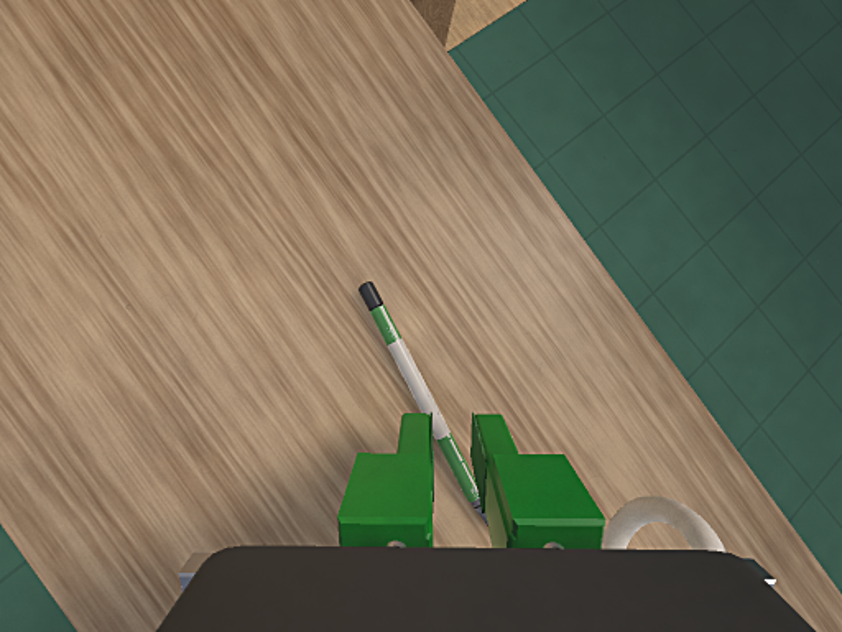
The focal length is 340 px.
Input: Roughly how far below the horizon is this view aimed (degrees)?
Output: ~80°
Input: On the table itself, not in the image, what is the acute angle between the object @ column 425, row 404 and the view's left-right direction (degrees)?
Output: ~62°
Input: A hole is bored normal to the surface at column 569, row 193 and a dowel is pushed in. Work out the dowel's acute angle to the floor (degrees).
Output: ~90°
